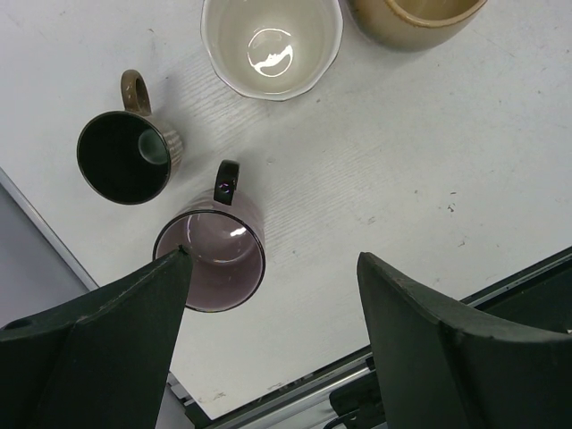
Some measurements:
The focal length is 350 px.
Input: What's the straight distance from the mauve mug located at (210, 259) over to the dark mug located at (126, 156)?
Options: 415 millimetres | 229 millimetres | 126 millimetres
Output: 126 millimetres
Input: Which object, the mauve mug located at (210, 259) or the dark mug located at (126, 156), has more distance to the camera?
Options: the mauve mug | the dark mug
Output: the mauve mug
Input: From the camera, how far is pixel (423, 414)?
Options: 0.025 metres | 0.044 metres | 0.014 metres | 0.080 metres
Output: 0.080 metres
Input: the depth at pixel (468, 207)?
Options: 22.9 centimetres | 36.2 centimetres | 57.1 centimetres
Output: 36.2 centimetres
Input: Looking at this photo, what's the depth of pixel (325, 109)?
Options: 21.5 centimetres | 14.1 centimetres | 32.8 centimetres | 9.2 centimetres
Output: 32.8 centimetres
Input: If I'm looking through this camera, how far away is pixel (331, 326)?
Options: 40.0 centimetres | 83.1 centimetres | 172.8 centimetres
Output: 40.0 centimetres
